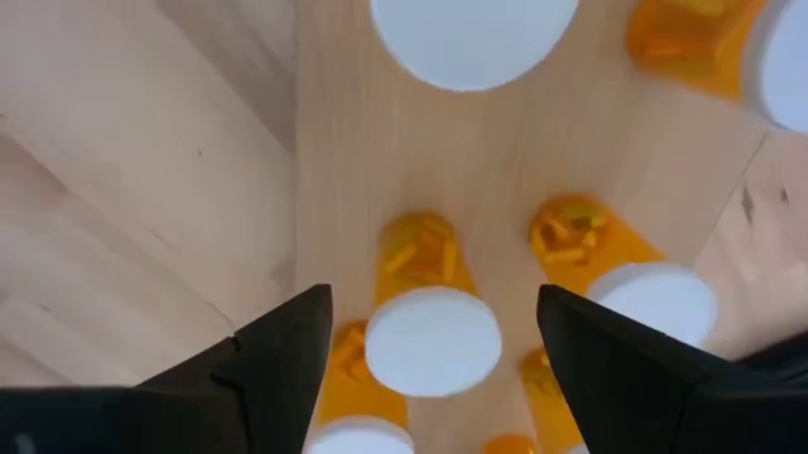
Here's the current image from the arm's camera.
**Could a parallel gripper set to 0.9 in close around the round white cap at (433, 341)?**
no

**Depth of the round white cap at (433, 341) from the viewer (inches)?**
Close to 5.2 in.

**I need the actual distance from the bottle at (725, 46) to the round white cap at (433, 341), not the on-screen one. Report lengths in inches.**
Around 4.5 in.

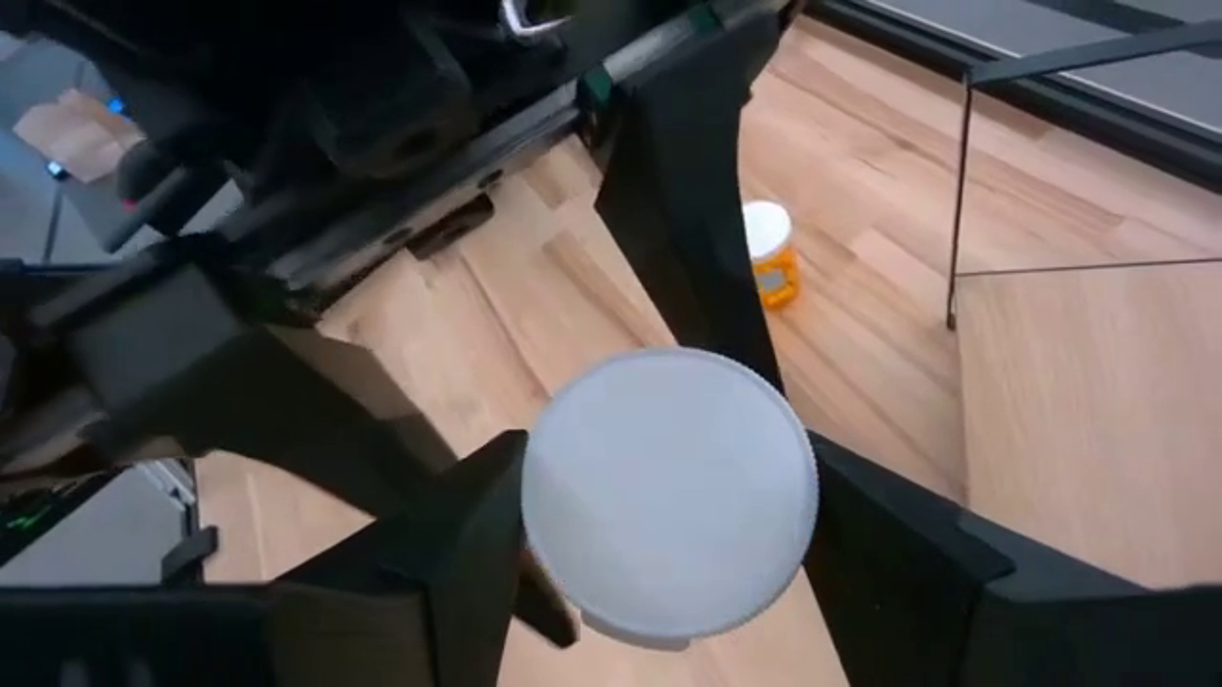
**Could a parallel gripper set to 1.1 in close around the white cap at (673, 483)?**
no

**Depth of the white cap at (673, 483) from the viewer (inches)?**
Close to 3.6 in.

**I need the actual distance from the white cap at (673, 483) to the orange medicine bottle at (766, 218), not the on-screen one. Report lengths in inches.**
Around 12.7 in.

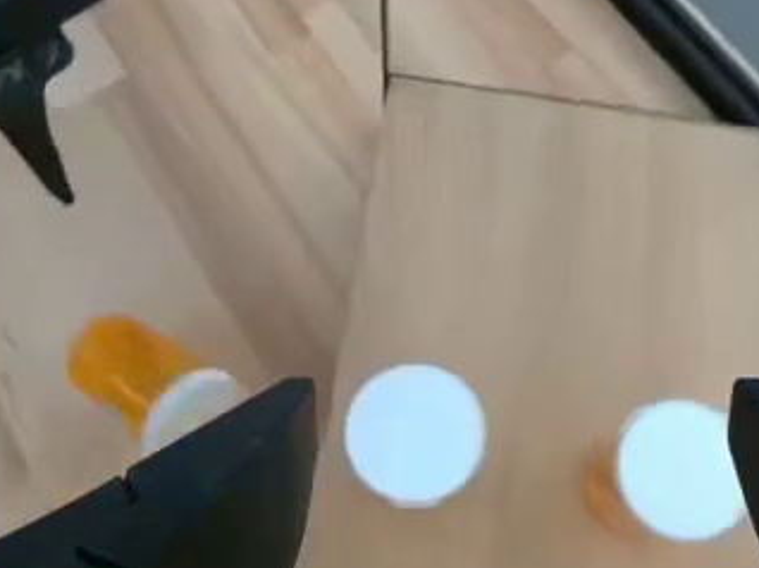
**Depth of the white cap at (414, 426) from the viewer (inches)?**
Close to 9.5 in.

